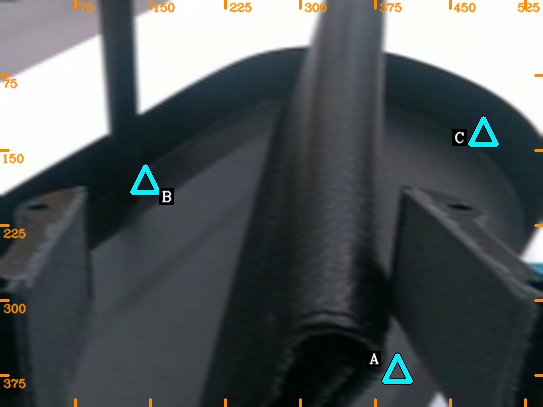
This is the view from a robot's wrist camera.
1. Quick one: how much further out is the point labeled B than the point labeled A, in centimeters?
6.0
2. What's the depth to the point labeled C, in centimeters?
28.9
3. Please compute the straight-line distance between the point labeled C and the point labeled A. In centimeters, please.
13.9
